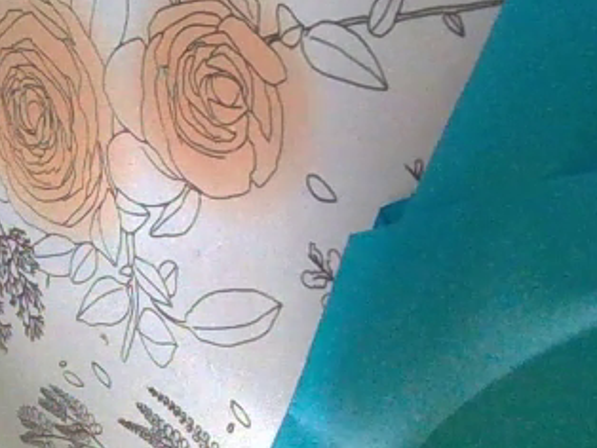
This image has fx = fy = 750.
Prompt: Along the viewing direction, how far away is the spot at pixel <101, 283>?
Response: Along the camera's viewing axis, the spot at pixel <101, 283> is 0.125 meters out.

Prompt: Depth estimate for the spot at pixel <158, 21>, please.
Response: The depth of the spot at pixel <158, 21> is 0.099 meters.

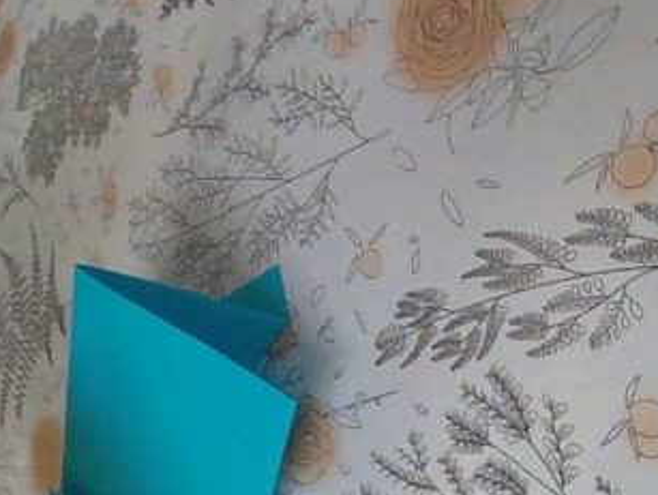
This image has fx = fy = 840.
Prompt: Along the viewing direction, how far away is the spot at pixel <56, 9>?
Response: Along the camera's viewing axis, the spot at pixel <56, 9> is 0.447 meters out.

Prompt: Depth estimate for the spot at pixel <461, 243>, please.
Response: The depth of the spot at pixel <461, 243> is 0.238 meters.

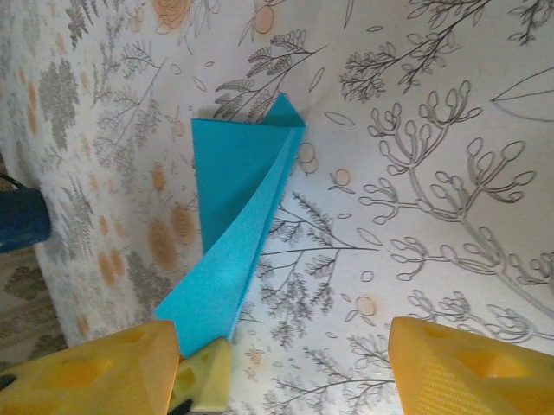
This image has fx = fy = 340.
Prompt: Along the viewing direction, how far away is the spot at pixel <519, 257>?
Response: Along the camera's viewing axis, the spot at pixel <519, 257> is 0.100 meters out.

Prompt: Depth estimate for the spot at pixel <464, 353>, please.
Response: The depth of the spot at pixel <464, 353> is 0.070 meters.

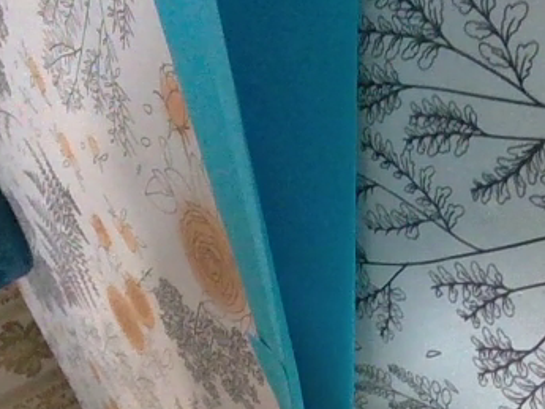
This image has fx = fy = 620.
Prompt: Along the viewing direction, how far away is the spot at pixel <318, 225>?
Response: Along the camera's viewing axis, the spot at pixel <318, 225> is 0.129 meters out.

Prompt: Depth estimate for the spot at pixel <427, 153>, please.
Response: The depth of the spot at pixel <427, 153> is 0.111 meters.

